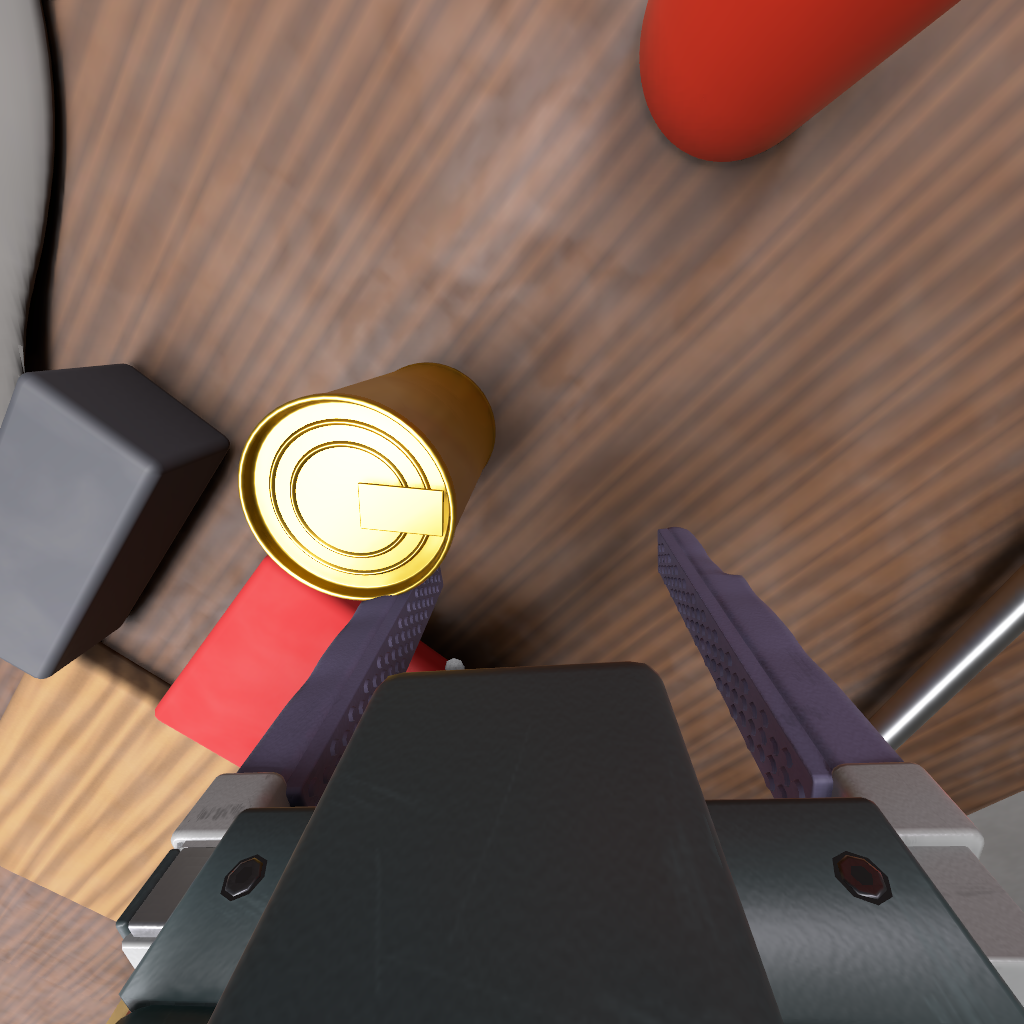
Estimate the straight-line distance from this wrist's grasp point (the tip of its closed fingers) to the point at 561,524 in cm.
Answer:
6.5

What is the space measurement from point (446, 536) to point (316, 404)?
4.9 centimetres

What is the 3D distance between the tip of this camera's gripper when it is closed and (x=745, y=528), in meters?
0.118

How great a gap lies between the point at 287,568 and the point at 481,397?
4.34 inches

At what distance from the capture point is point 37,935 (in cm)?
44.9

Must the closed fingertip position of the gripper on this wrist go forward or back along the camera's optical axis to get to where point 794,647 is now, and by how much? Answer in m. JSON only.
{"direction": "back", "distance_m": 0.074}

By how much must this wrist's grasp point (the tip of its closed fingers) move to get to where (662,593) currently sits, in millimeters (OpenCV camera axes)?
(68, 27, 74)

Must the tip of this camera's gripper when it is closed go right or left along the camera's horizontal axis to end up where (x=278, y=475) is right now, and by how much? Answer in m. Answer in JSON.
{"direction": "left", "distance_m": 0.079}

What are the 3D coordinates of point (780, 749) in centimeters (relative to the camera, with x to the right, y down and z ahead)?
(4.5, 4.0, 7.5)

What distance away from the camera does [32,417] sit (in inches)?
6.91

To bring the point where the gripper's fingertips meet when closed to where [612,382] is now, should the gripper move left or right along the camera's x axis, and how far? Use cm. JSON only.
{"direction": "right", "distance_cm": 3.2}

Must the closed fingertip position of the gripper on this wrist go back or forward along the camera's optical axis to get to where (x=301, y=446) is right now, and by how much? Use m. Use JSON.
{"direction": "back", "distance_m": 0.045}

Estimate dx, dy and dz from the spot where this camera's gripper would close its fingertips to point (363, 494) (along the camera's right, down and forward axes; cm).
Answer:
(-5.4, -2.2, -4.3)

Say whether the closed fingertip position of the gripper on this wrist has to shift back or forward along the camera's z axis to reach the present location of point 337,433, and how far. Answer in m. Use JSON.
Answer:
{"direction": "back", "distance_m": 0.047}

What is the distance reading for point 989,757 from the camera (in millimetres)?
267

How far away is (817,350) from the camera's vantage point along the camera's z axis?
190 mm

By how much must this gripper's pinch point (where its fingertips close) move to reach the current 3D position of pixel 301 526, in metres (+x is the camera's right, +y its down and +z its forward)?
(-0.075, -0.013, -0.035)

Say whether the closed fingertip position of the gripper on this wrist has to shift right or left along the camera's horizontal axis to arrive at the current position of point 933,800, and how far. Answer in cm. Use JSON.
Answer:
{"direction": "right", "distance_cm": 4.3}

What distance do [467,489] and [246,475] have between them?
2.48 inches

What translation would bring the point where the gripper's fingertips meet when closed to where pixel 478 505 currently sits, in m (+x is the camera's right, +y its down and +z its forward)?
(-0.030, -0.021, 0.062)
